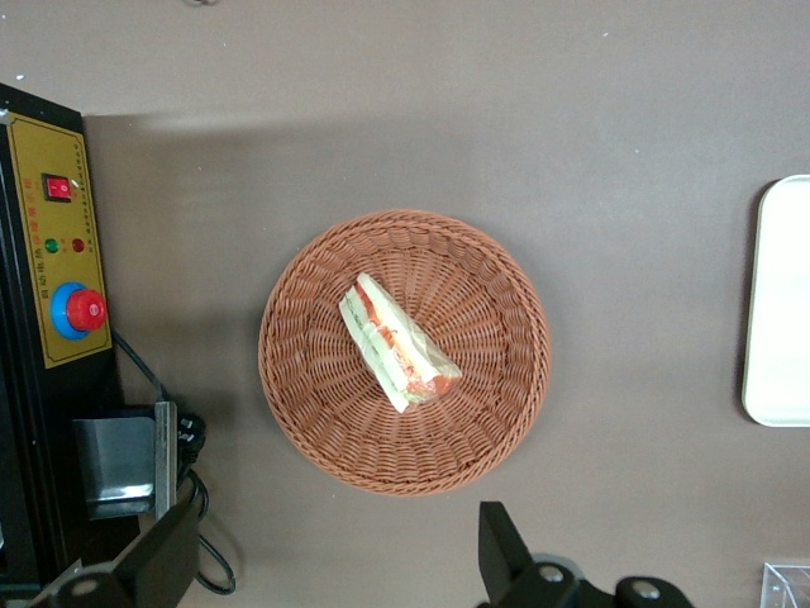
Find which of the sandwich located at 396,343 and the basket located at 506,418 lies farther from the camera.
basket

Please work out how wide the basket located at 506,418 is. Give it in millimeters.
292

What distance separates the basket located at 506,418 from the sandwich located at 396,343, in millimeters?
156

